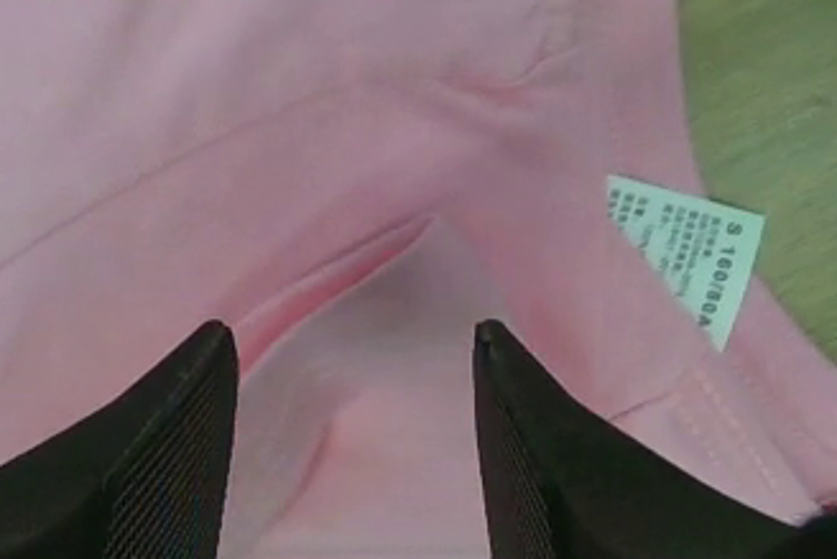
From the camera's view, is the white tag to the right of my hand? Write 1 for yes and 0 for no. 1
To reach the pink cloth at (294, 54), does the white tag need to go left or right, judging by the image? left
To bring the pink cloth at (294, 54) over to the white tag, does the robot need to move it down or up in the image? down
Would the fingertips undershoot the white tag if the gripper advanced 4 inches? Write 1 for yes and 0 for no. 0
